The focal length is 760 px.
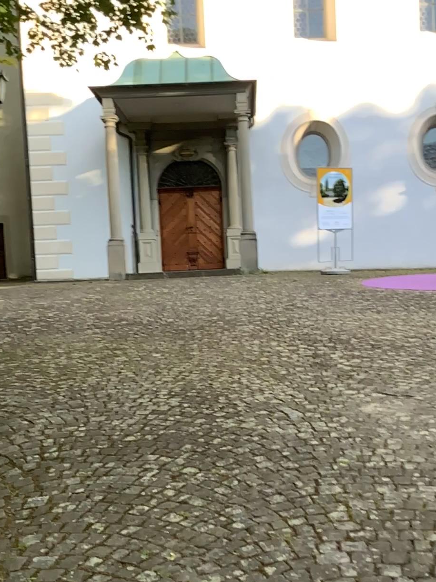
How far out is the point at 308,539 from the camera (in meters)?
2.86

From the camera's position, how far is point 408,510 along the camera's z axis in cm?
307

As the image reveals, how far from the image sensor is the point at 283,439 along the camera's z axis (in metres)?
4.27

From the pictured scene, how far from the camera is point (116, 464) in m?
4.00

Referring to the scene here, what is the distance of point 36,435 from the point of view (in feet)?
15.3

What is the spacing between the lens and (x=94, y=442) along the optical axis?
14.5ft

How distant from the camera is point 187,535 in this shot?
2.97 meters

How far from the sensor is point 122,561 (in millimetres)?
2791

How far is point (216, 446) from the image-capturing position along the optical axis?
165 inches
